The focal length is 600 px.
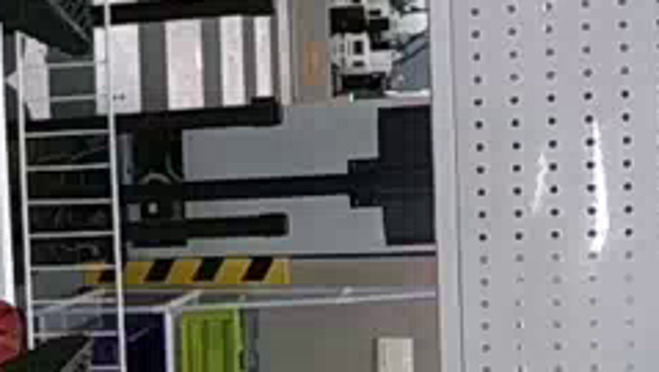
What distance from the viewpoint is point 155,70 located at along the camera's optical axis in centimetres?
251.9

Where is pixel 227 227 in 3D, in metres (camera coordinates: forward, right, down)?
(1.650, -0.282, 0.115)

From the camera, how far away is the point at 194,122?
164.3cm

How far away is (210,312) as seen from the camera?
1849mm

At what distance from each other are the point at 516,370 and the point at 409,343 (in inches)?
66.12

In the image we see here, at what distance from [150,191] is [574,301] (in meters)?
1.157

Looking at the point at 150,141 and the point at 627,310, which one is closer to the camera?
the point at 627,310

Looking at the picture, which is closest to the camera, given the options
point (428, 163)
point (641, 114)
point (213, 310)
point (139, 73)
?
point (641, 114)

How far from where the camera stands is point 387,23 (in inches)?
340.22

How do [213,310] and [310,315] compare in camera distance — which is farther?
[310,315]

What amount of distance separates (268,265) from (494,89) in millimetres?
1746

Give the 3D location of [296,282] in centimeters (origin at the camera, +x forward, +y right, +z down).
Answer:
(210.4, -11.7, 34.1)

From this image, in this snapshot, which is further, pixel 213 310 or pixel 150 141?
pixel 150 141

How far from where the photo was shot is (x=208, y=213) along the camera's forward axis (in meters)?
2.212

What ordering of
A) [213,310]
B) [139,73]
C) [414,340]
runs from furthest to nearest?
[139,73]
[414,340]
[213,310]

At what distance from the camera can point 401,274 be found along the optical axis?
6.752ft

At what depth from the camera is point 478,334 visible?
0.424m

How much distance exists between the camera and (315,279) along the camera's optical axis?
6.874 feet

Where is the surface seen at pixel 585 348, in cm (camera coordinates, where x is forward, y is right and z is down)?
(41.7, 18.0, 11.4)

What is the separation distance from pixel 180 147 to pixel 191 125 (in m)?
0.627

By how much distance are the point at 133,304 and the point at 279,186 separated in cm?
98.9

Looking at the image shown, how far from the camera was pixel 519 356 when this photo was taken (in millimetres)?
422

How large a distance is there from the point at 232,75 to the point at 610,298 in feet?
9.841
